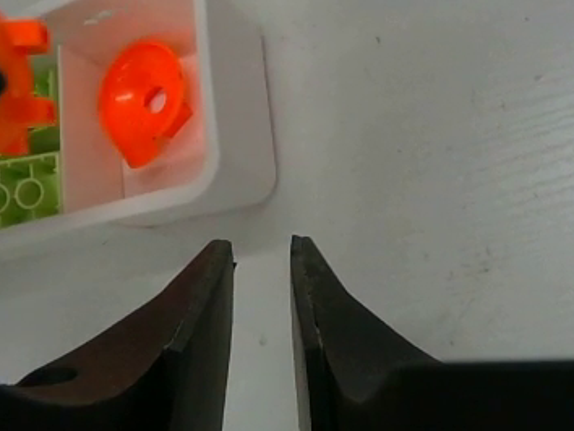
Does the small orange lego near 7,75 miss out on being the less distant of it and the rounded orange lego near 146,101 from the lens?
no
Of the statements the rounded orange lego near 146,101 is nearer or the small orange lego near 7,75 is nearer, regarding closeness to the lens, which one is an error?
the rounded orange lego is nearer
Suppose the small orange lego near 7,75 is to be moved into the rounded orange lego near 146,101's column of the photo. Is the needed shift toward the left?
no
